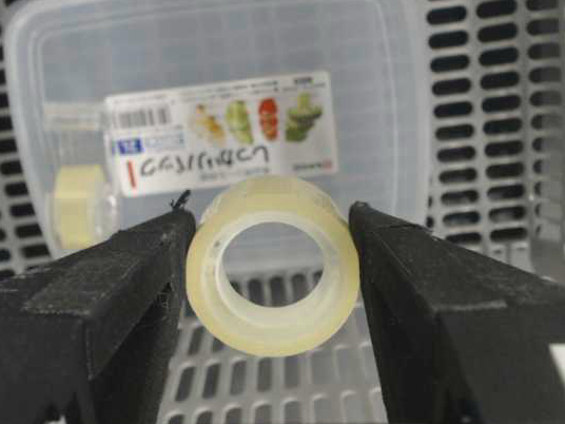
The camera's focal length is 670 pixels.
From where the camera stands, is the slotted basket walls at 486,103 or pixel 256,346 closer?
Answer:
pixel 256,346
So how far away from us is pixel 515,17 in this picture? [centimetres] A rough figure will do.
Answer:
40 centimetres
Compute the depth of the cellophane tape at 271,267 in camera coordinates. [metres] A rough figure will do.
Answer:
0.37 metres
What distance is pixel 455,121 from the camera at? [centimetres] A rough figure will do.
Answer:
42 centimetres
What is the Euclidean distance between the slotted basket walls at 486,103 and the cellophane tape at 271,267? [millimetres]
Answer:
174 millimetres
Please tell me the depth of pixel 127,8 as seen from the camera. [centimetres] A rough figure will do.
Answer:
33 centimetres
